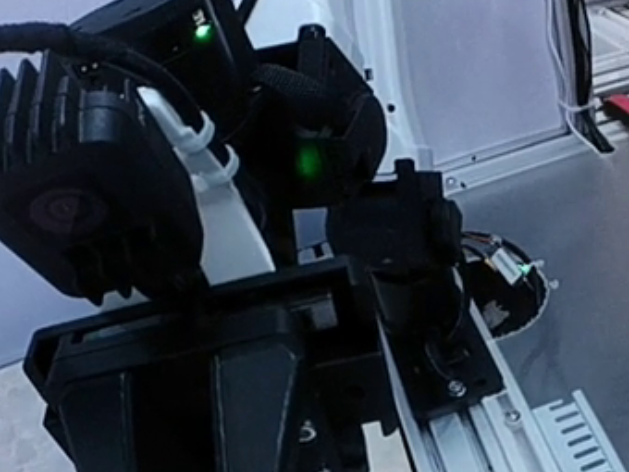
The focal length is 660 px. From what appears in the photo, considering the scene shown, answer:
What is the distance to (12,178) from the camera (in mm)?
105

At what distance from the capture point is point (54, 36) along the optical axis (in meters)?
0.119

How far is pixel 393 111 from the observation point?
0.412 meters

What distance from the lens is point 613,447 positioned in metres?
0.381

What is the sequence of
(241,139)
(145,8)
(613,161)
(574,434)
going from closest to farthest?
(145,8) < (241,139) < (574,434) < (613,161)

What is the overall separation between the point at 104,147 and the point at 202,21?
4.57 inches

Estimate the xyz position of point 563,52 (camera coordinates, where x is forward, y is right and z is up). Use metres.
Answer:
(0.629, 0.256, 0.193)

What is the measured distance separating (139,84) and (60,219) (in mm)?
33

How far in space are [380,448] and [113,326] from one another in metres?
0.310

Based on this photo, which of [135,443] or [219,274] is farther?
[219,274]

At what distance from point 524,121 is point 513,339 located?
0.986ft

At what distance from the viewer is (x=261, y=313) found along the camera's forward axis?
0.529 ft

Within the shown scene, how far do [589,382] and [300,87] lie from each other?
12.24 inches

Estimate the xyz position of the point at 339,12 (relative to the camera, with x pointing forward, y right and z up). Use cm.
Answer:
(31.3, 1.3, 11.1)

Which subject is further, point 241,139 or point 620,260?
point 620,260

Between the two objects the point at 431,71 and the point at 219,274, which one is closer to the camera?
the point at 219,274

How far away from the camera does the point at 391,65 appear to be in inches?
16.31

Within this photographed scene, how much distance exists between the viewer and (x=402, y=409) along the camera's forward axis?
46.6 centimetres

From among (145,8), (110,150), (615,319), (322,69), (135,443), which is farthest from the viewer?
(615,319)

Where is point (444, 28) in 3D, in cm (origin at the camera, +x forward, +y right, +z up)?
(62.1, 12.9, 20.7)

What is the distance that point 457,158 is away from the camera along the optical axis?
0.697 m

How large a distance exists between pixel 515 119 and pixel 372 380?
0.576m

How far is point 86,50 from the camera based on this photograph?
0.398 feet
